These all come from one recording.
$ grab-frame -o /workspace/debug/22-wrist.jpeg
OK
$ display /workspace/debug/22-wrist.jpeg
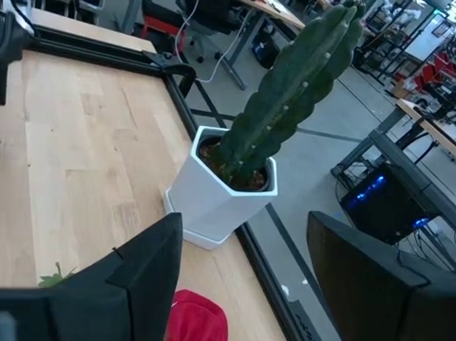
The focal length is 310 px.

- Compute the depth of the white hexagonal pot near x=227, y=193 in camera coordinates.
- ~0.4m
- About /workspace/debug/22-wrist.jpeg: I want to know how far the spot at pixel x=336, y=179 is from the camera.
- ~2.9m
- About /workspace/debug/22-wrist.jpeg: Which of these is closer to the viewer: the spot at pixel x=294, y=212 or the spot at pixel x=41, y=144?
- the spot at pixel x=41, y=144
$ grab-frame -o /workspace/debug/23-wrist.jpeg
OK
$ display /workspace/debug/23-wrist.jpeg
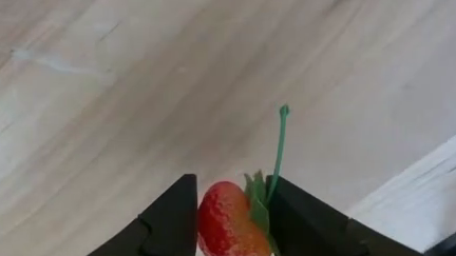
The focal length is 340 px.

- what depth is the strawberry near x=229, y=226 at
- ~0.1m
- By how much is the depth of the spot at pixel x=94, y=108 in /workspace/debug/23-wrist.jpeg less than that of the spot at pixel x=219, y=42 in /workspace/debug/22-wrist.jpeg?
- 3.6m
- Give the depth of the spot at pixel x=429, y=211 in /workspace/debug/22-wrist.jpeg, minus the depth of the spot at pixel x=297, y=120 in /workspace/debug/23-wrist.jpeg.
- 1.9m
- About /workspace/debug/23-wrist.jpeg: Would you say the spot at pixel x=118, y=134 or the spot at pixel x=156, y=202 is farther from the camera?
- the spot at pixel x=118, y=134
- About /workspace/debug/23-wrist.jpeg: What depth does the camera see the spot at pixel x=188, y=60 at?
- ~0.1m
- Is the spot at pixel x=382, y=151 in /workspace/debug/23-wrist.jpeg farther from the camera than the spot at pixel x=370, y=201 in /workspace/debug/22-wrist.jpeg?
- no
